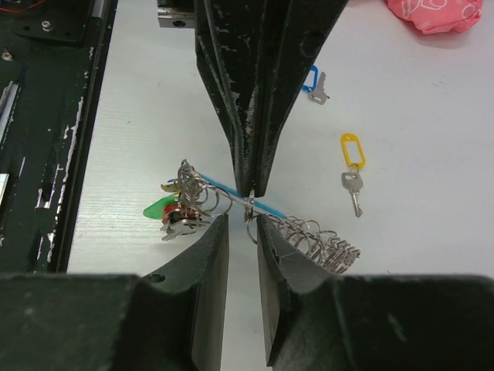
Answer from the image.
Measure the gap from the fingertips to the yellow-tagged key near <350, 143>. Answer in centimetres. Format: JSON
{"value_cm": 25.4}
